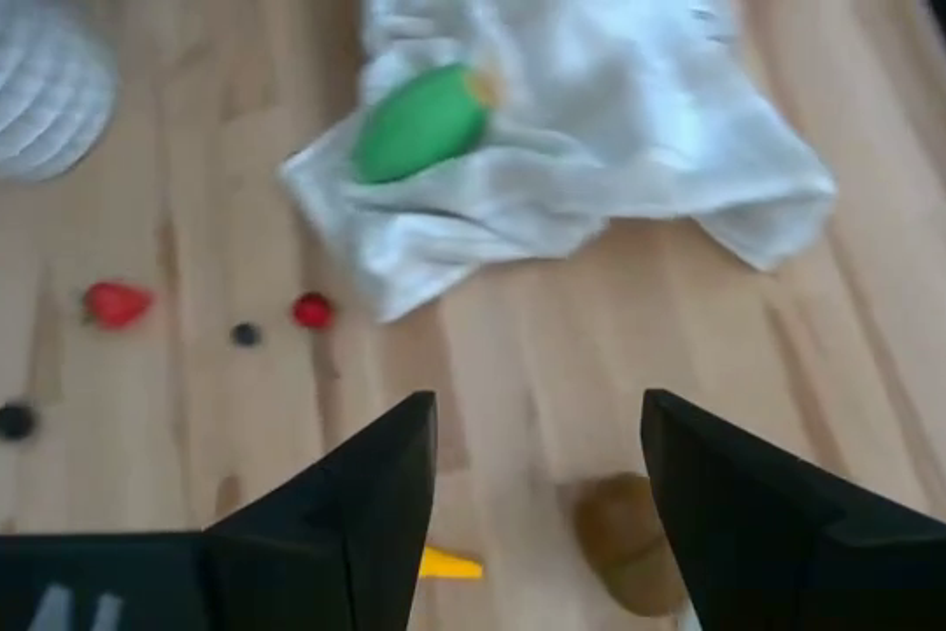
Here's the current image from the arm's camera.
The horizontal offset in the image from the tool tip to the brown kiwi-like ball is 5 cm to the right.
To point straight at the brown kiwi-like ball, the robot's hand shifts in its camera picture down.
